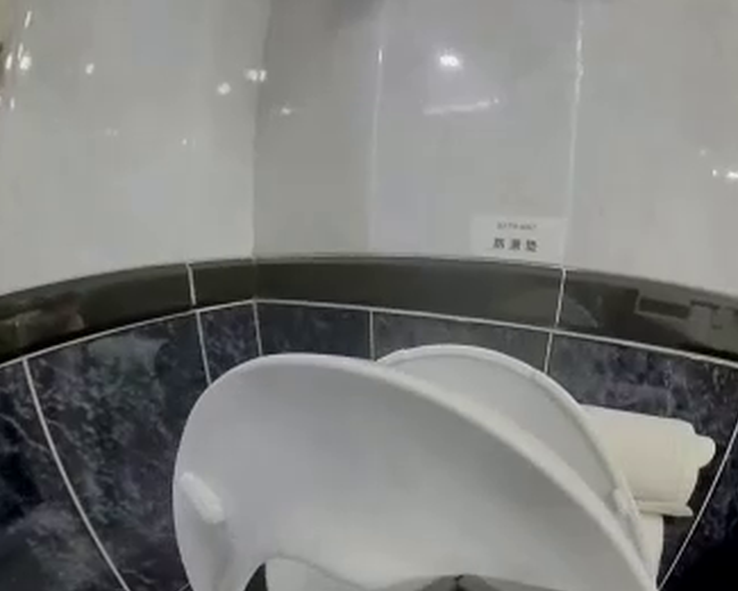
Prompt: What distance separates the spot at (298,262) from the camera?
Response: 52.3 cm

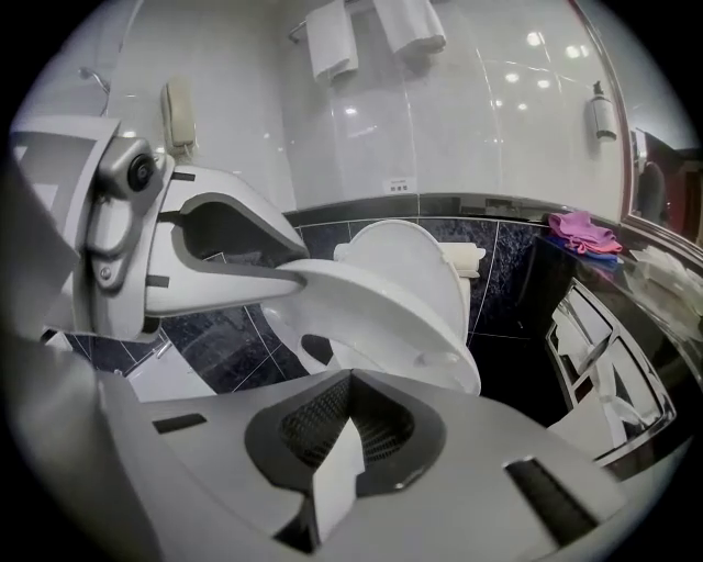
Prompt: What distance separates the spot at (475,279) from the camera?
Response: 45.2 cm

